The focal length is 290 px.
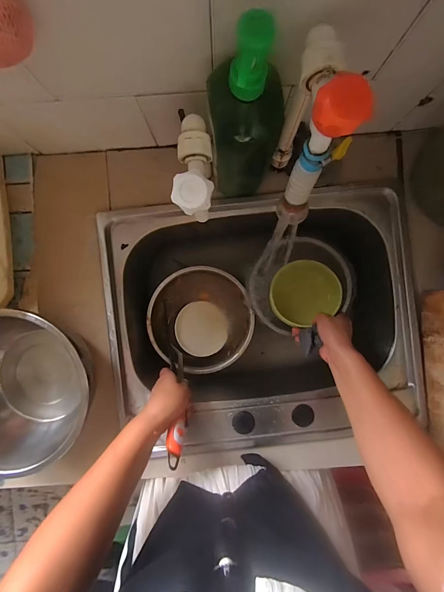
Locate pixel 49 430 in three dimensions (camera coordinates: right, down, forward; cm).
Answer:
(-25.7, 20.1, 43.7)

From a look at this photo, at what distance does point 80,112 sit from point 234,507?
2.022ft

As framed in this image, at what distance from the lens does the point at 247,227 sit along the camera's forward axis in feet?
2.003

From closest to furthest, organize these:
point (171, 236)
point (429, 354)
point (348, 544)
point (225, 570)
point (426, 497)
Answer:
point (225, 570), point (426, 497), point (348, 544), point (429, 354), point (171, 236)

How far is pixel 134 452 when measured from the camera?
358 mm

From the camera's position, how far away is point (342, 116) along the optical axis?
0.230 meters

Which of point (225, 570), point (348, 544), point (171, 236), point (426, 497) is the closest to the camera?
point (225, 570)

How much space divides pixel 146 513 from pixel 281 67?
0.604 meters

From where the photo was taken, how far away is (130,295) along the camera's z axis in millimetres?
589

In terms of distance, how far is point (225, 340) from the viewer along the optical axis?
637 millimetres

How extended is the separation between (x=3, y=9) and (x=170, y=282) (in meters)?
0.422

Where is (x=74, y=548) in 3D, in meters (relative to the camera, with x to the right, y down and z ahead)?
(-0.146, 0.251, 0.291)

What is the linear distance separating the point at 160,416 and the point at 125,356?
15.6 cm

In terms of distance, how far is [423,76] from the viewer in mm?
398

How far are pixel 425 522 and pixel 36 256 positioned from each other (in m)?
0.635

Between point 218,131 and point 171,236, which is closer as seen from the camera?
point 218,131

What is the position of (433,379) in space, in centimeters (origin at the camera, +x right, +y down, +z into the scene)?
(34.9, 13.7, 48.4)

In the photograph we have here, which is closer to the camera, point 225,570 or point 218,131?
point 225,570

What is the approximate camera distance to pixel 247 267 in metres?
0.625

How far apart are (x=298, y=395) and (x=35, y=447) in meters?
0.417

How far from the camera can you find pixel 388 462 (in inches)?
13.34

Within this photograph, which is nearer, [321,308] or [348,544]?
[348,544]

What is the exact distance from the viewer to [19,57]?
0.259 m
